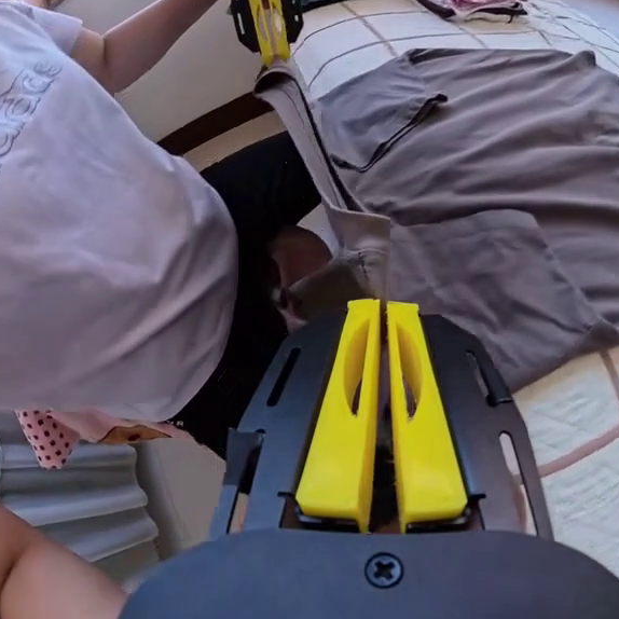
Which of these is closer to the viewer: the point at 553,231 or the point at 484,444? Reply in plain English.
That's the point at 484,444.
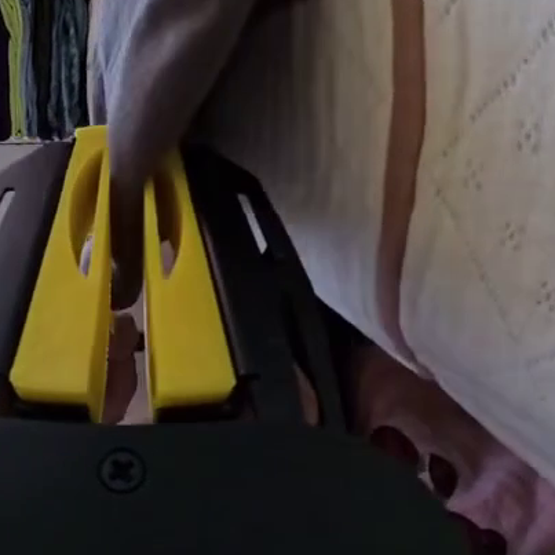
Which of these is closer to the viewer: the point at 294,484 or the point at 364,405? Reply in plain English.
That's the point at 294,484.
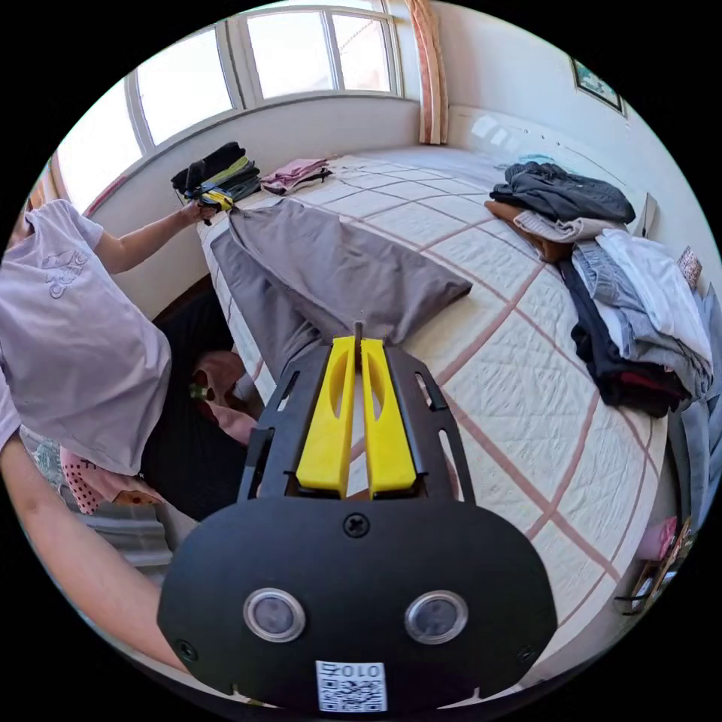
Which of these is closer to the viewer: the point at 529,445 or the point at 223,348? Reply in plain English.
That's the point at 529,445.
